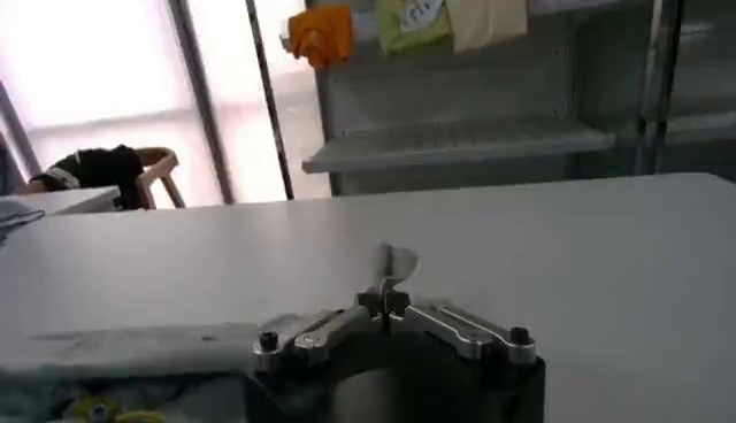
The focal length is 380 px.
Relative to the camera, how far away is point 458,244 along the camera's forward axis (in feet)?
1.417

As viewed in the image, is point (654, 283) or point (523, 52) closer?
point (654, 283)

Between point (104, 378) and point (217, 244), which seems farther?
point (217, 244)

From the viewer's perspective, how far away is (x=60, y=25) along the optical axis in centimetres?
185.5

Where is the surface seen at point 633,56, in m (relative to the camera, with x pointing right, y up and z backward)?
(0.764, 0.474, -1.104)

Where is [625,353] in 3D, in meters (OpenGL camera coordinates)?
(0.170, -0.090, -0.253)

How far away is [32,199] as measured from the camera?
93.3cm

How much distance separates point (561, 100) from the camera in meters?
1.338

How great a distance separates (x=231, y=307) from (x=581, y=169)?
1.330 metres

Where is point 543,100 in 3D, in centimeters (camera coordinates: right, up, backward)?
(60.8, 42.1, -134.9)

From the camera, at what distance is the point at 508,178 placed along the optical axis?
1.454 metres

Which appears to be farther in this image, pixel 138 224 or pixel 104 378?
pixel 138 224

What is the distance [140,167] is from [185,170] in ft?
0.748

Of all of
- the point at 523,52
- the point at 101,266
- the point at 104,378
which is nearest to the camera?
the point at 104,378

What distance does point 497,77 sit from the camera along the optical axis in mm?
1349

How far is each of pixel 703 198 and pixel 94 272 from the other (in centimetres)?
76.9

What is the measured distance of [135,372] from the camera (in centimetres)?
28.4

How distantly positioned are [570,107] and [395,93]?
624 millimetres

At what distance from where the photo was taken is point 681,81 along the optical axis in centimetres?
123.8

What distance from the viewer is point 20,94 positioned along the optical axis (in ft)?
6.730

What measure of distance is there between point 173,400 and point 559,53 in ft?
4.768

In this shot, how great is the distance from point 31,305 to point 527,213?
59.8cm

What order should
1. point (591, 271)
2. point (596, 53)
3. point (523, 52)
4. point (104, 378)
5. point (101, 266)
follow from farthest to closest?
point (523, 52)
point (596, 53)
point (101, 266)
point (591, 271)
point (104, 378)
